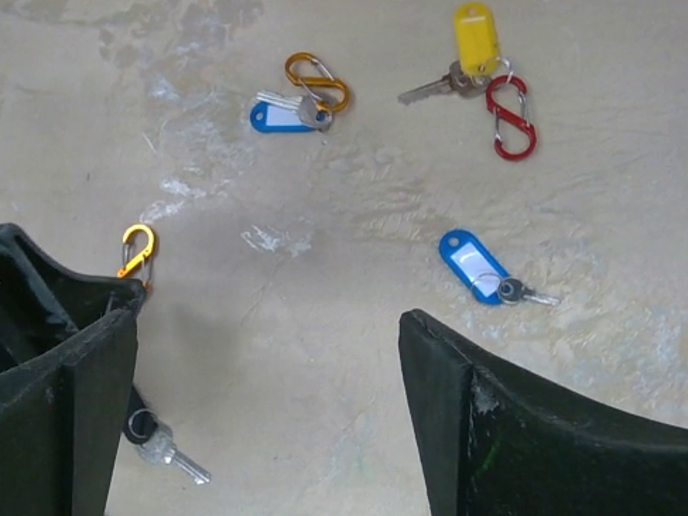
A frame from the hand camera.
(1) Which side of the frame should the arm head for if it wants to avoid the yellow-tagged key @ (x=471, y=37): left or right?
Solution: left
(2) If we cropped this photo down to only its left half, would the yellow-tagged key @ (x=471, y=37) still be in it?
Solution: no
